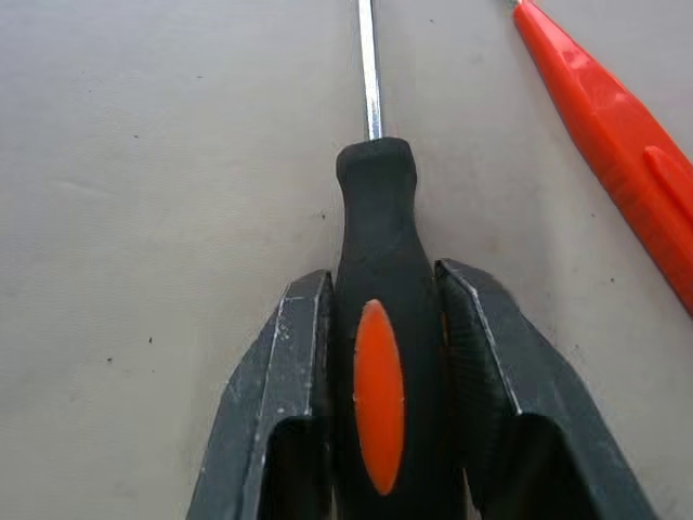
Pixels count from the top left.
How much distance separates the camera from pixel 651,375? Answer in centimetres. Pixel 651,375 sits about 8.8 centimetres away.
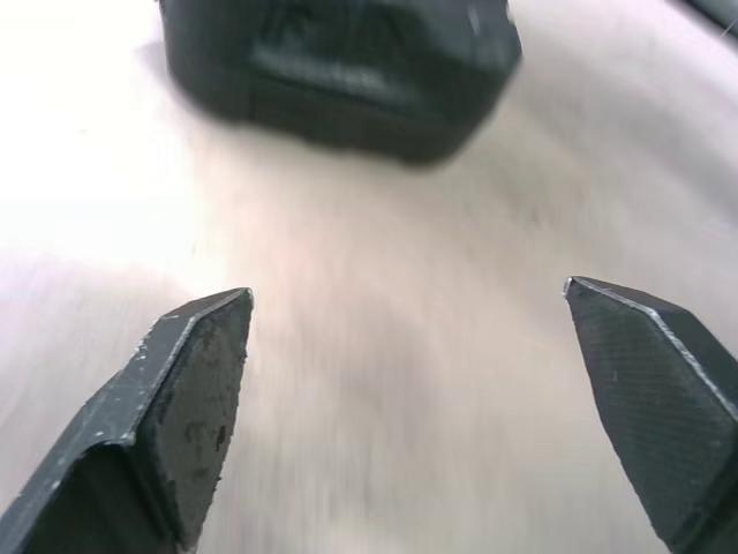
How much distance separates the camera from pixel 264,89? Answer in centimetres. Pixel 264,89 sits about 15.4 centimetres away.
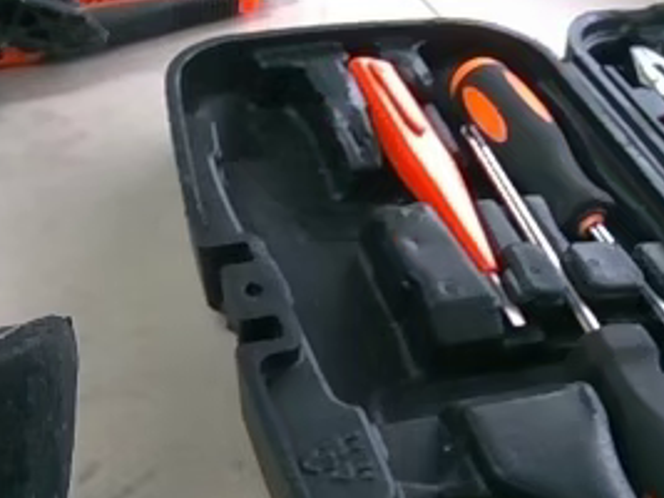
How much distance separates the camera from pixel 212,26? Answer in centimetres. Pixel 212,26 sits about 38.2 centimetres away.
